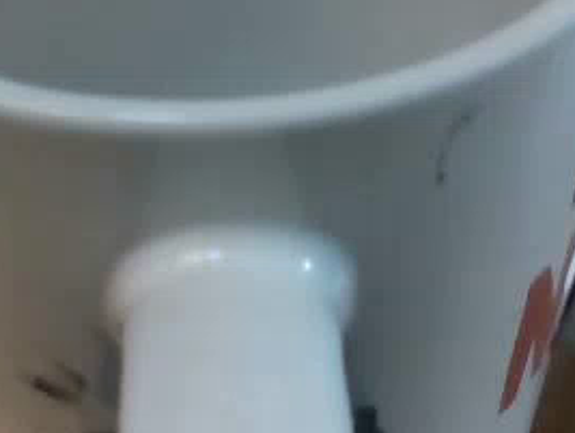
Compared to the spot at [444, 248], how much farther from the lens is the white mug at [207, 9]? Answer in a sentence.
It's 6 cm farther away.
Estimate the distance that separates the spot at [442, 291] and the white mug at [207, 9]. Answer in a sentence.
It comes to 7 cm.
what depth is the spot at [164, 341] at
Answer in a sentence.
I'd say 10 cm.
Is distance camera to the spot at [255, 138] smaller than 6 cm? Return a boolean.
False
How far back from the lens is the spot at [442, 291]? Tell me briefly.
Estimated at 13 cm.
